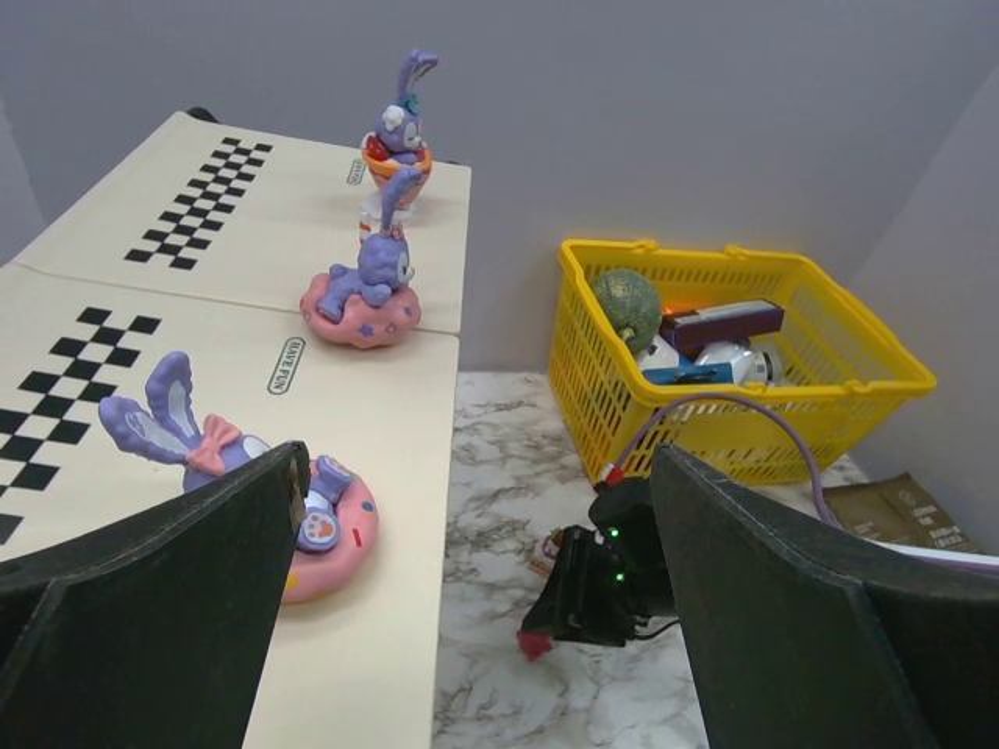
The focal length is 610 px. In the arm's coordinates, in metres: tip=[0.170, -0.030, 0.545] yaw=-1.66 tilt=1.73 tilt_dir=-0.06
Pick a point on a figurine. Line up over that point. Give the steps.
Figurine: at (161, 436)
Where the gripper would land: (424, 658)
Offset right in the image ≈ -0.096 m
Offset up in the image ≈ 0.036 m
Image right, in the arm's axes = (cos(yaw), sin(yaw)) = (cos(-1.66), sin(-1.66)) = (-0.089, -0.996)
Image up, in the arm's axes = (-sin(yaw), cos(yaw)) = (0.996, -0.089)
Move = offset right × image right + offset up × image up = -0.096 × (-0.089, -0.996) + 0.036 × (0.996, -0.089) = (0.044, 0.092) m
Goal = tip + move = (0.170, -0.030) + (0.044, 0.092) = (0.214, 0.062) m
Length of the move = √(0.044² + 0.092²) = 0.102 m
Already lined up (within 0.02 m)? 0.102 ≥ 0.02, so no
